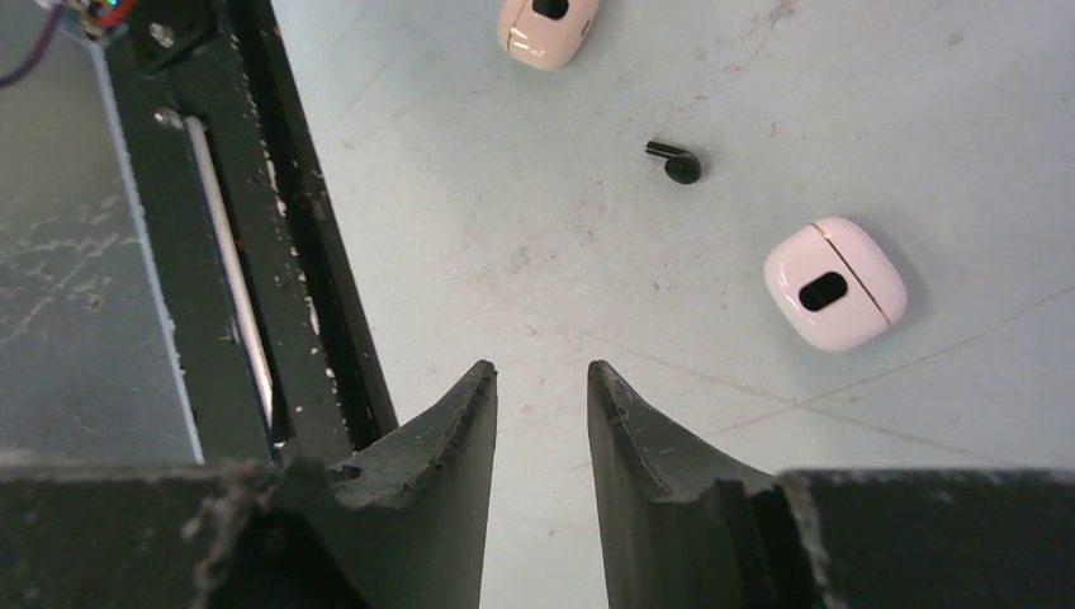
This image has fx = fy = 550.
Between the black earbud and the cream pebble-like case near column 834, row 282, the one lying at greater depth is the black earbud.
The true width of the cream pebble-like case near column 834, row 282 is 4.5 centimetres.
